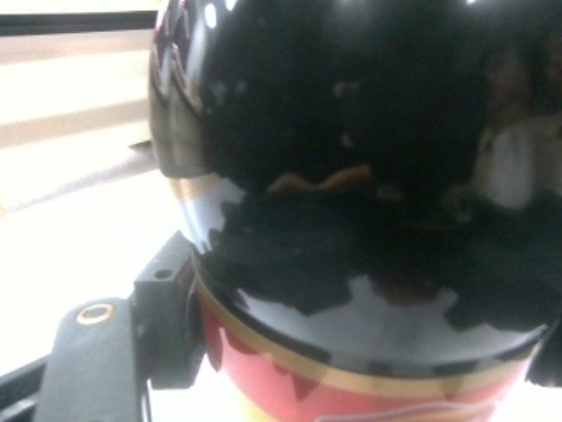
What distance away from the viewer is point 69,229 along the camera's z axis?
1.006ft

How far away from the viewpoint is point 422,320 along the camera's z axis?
0.05 m

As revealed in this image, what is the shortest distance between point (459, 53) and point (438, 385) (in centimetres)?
5.1

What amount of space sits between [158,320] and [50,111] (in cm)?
136.1

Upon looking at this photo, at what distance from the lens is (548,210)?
41mm

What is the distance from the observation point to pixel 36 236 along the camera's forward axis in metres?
0.30

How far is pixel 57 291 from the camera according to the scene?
0.771 feet

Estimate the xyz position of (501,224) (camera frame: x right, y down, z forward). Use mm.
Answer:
(25, 2, 42)

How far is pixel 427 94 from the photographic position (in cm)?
3.7

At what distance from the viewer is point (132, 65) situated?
4.304 feet

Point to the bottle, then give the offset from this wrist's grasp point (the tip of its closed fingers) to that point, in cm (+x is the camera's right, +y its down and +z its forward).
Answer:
(397, 176), offset (-0.6, -1.1, -7.1)

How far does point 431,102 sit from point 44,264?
0.28 metres

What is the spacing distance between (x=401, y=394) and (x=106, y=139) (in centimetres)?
147.2

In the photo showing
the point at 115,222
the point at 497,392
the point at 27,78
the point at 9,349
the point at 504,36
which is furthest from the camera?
the point at 27,78

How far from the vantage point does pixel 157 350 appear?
7.9cm

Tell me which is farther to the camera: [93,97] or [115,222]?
[93,97]

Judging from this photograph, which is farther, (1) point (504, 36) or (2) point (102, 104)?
(2) point (102, 104)

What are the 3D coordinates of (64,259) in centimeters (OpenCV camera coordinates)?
(-14.1, 3.2, 26.0)
